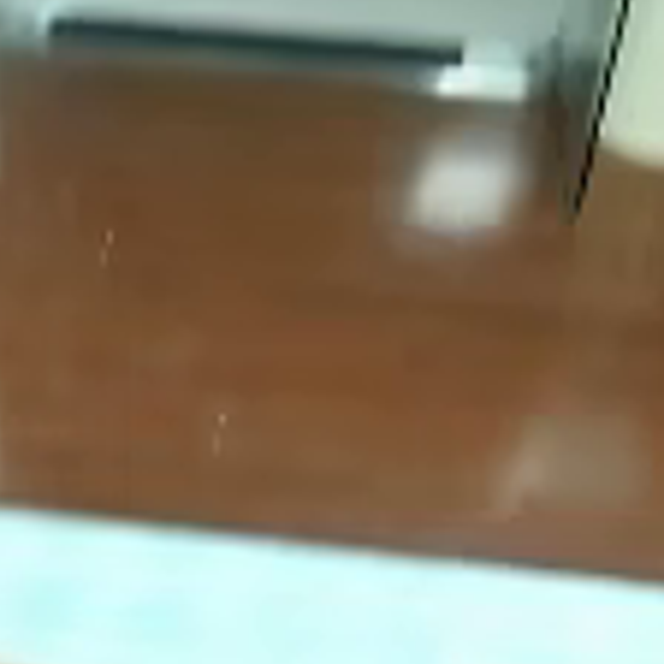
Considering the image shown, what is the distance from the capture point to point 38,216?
1.18 meters

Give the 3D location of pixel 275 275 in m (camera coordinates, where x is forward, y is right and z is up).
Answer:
(1.139, -0.047, 0.046)

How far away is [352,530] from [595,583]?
0.533 feet

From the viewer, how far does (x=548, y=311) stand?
1124 millimetres

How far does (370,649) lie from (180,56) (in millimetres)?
768

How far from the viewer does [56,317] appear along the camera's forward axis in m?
1.07

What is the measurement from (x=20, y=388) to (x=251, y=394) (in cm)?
17.4

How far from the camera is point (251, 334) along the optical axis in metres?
1.07

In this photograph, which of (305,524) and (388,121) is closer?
(305,524)

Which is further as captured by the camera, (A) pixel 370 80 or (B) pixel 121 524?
(A) pixel 370 80

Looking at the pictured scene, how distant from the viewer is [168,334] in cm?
106.7

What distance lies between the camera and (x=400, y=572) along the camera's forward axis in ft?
2.94

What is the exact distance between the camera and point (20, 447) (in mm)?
960

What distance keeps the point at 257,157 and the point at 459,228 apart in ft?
0.67

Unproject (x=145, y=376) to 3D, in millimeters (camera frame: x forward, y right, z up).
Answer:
(1029, -142, -33)

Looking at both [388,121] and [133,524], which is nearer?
[133,524]

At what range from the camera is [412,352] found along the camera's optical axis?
42.23 inches

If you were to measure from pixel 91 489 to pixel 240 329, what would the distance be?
208 mm

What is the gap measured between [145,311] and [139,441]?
0.492 ft

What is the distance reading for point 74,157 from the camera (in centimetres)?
125.7

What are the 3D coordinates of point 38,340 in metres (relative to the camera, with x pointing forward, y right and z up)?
(1.049, -0.228, -0.006)
